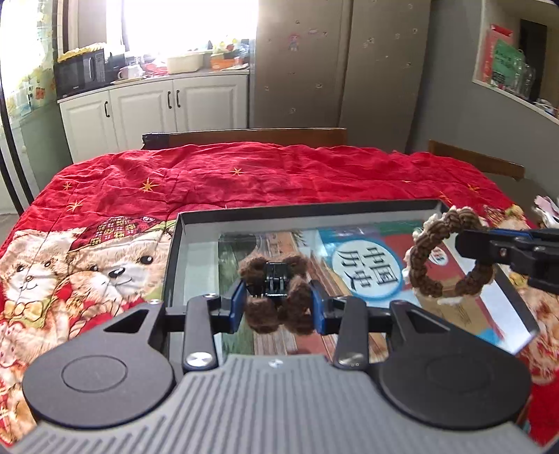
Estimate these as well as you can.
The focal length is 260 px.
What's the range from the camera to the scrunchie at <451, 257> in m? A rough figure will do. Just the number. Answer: 0.26
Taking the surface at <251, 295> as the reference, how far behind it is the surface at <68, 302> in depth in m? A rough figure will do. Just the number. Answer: 0.05
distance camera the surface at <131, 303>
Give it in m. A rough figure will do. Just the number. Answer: 0.20
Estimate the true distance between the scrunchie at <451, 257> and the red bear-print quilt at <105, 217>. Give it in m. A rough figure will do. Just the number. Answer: 0.44
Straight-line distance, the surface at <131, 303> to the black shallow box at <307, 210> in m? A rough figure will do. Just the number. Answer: 0.20
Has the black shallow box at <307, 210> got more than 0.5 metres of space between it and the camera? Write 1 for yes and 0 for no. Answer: 0
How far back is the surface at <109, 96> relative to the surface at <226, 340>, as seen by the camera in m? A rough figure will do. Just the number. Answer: 1.09
